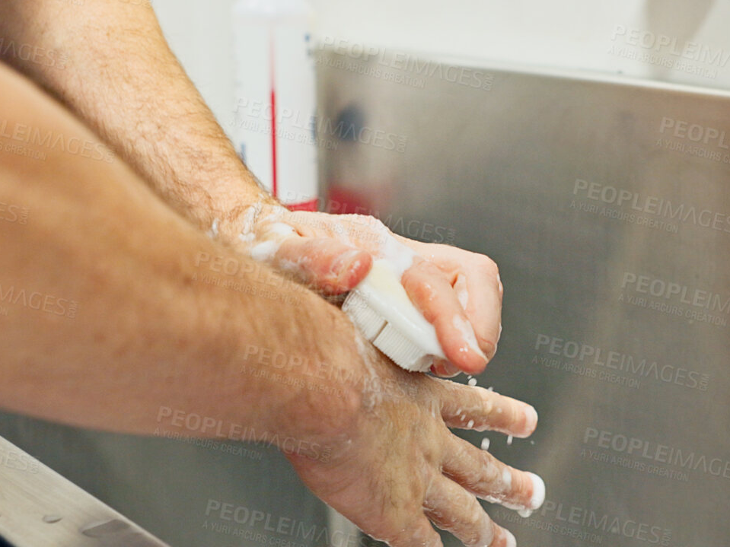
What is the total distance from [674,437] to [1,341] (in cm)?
49

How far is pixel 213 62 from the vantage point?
1.07 m

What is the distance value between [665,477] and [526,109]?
28cm

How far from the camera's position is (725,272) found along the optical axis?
0.62m

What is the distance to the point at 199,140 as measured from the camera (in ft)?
2.09

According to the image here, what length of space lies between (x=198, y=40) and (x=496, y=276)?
613mm

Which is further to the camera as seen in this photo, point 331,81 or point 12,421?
point 12,421

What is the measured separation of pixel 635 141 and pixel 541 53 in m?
0.13

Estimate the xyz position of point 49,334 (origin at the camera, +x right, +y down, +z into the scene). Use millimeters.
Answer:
(-106, 20, 322)

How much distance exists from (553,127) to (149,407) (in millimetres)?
423

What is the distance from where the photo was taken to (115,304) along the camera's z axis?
1.09 ft

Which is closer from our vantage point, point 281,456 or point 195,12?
point 281,456

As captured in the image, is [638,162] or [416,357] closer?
[416,357]

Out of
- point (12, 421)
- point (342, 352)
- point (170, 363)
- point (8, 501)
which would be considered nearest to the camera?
point (170, 363)

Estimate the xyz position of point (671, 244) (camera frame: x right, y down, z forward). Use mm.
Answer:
(207, -20, 645)

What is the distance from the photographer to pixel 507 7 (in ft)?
2.49

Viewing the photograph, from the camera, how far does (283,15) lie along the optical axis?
0.84 meters

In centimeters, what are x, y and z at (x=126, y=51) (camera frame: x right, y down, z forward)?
(-17, -15, 66)

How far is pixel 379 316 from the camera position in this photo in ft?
1.68

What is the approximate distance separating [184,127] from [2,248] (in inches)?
13.5

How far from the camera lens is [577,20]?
712 millimetres

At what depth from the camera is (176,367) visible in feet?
1.16

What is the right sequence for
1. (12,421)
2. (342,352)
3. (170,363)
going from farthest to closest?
(12,421), (342,352), (170,363)
